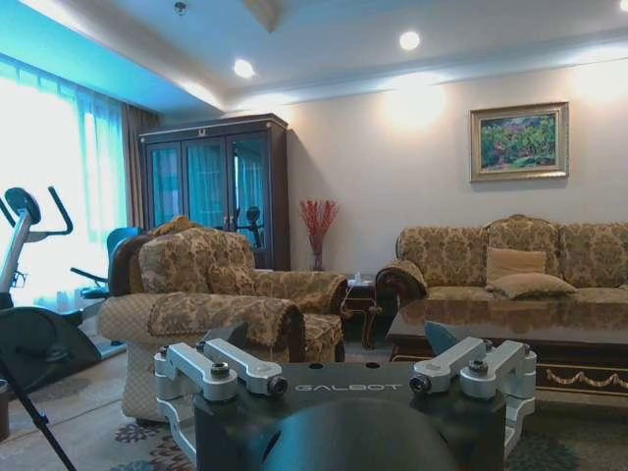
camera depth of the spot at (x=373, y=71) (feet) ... 12.3
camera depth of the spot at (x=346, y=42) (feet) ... 10.7
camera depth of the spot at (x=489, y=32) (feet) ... 10.4
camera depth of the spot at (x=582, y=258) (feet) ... 9.8
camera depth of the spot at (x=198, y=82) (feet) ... 12.2
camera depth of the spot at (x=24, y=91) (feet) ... 10.3
